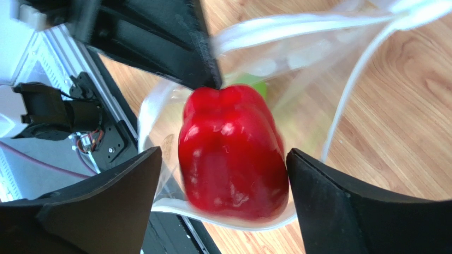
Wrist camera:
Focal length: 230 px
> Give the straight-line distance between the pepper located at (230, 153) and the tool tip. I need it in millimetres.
30 mm
